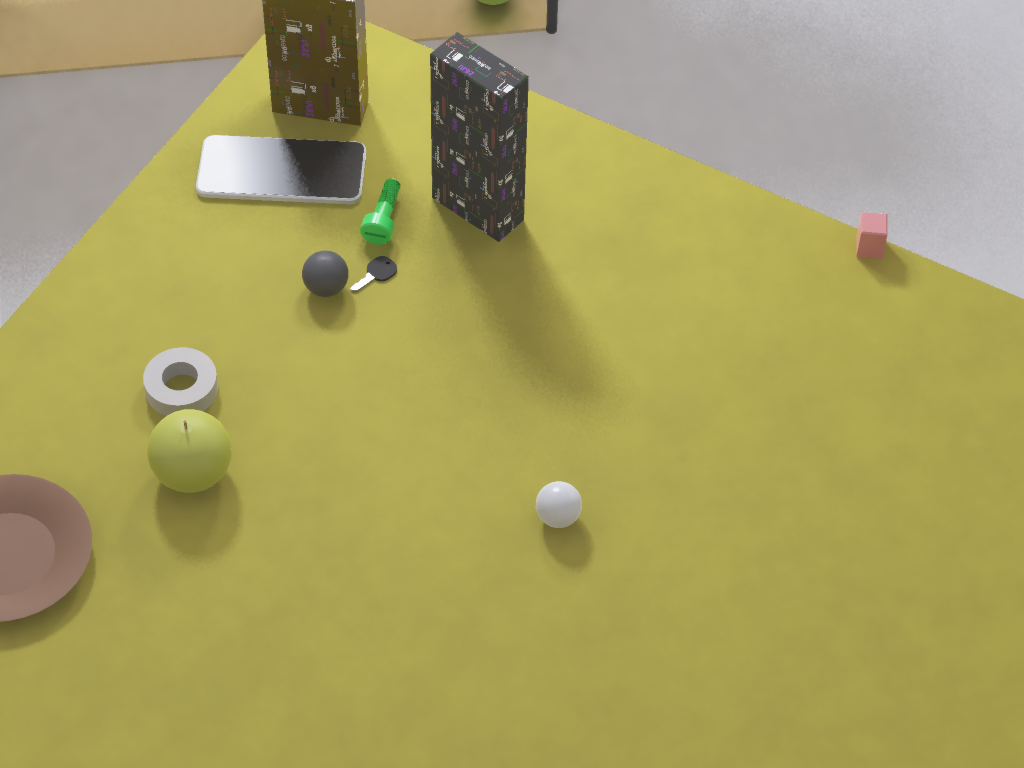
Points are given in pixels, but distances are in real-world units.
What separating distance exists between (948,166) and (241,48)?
1.08m

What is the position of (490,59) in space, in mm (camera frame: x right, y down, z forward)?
(-19, -288, 2134)

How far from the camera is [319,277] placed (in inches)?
86.05

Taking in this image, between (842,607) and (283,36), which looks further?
(283,36)

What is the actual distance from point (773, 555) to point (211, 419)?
0.49 m

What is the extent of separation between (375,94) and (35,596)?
648 mm

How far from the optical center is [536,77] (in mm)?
3656

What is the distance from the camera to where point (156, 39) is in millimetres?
3682

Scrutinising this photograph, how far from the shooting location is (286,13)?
2243mm

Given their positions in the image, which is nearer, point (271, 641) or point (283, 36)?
point (271, 641)

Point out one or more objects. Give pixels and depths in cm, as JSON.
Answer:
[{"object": "block", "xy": [871, 235], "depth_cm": 223.0}, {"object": "box", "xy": [478, 135], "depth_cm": 216.8}]

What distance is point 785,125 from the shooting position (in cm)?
360.5

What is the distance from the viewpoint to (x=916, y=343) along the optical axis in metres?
2.20

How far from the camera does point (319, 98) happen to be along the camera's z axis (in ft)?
7.63

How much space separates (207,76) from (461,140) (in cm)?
153.1

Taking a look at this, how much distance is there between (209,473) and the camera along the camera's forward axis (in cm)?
204.6

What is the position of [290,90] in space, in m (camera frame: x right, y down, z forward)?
(-0.214, -0.284, 2.326)

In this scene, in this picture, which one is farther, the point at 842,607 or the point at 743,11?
the point at 743,11
